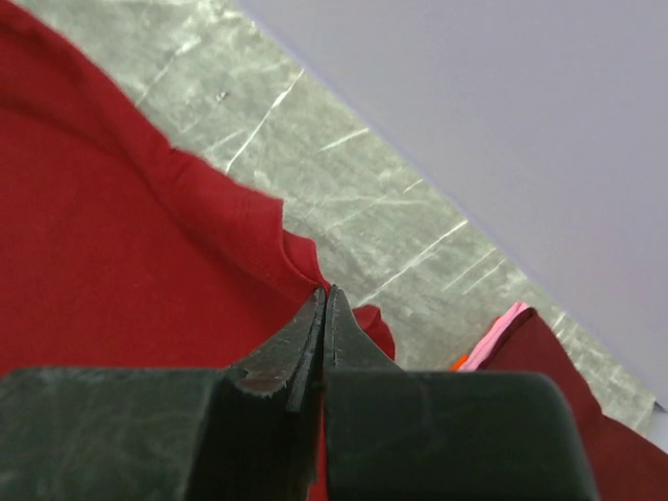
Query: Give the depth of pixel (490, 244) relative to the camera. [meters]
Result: 0.462 meters
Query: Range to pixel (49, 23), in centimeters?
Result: 35.5 centimeters
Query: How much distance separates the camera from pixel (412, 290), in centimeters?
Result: 41.4 centimeters
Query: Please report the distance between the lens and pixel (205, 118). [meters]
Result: 0.383 meters
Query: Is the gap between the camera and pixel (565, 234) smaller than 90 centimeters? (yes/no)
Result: Yes
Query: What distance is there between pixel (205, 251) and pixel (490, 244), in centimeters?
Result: 30.6 centimeters
